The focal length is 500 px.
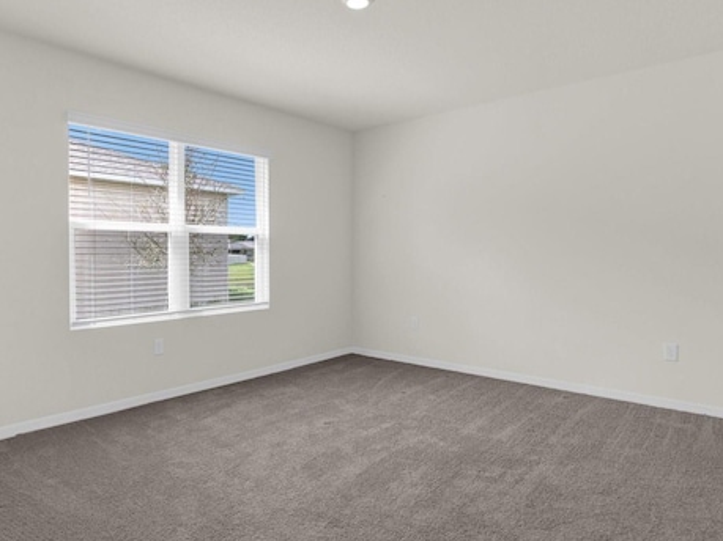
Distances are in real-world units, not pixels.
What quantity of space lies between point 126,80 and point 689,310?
4.47 m

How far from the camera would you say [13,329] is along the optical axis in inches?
123

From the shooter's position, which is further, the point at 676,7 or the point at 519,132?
the point at 519,132

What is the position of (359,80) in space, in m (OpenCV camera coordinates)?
(-0.02, -1.55, 4.03)

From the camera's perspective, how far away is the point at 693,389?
3807mm

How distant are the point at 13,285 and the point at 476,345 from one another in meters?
3.79

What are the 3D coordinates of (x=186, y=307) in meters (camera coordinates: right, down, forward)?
(-1.45, 0.30, 4.14)

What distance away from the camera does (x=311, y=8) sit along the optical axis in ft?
9.21

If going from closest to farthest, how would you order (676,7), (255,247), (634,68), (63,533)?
(63,533), (676,7), (634,68), (255,247)

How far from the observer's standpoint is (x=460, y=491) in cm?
254

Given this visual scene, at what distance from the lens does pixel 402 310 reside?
540cm

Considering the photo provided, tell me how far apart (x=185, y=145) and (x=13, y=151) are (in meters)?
1.27

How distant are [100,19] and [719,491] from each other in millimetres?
4187

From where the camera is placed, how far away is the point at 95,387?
139 inches

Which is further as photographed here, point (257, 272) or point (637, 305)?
point (257, 272)

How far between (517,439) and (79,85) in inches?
148

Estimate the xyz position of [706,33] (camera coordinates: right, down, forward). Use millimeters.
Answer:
(2206, -1523, 3254)

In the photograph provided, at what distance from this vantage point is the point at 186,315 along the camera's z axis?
412 cm

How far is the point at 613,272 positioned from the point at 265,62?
3.16 metres

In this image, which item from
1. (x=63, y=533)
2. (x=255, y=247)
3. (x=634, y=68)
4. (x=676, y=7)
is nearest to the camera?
(x=63, y=533)

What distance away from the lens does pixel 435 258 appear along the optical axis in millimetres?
5127

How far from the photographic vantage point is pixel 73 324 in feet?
11.2
